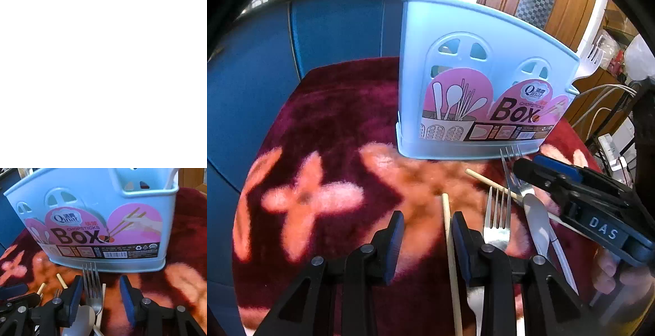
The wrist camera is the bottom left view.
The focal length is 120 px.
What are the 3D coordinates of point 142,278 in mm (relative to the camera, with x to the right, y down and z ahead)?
(48, 33, 142)

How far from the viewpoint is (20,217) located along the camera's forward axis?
12.7 centimetres

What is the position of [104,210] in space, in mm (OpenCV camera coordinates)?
(1, -33, 91)

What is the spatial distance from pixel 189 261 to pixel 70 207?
0.536 ft

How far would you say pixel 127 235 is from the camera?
10.8 centimetres

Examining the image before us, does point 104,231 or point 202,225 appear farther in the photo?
point 202,225

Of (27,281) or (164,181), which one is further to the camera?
(27,281)

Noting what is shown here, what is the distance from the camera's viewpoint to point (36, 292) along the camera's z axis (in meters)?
0.157

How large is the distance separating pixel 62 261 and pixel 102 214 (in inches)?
4.37

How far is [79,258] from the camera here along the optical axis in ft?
0.503

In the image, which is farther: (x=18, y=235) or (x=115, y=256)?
(x=18, y=235)

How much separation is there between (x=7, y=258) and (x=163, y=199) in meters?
0.335

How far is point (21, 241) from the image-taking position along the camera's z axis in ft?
0.900

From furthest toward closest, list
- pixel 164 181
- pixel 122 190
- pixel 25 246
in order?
pixel 25 246
pixel 164 181
pixel 122 190

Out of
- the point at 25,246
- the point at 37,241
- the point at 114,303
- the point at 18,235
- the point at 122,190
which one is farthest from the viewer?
the point at 18,235

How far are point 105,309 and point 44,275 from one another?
0.116 m

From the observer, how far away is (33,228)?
132 millimetres

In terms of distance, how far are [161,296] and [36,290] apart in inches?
6.80

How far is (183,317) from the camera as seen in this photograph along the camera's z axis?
5.9 cm

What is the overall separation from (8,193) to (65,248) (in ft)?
0.344

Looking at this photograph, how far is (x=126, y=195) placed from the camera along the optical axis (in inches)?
3.07

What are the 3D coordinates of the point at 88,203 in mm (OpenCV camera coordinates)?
(-11, -38, 88)

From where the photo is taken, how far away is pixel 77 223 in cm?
10.6
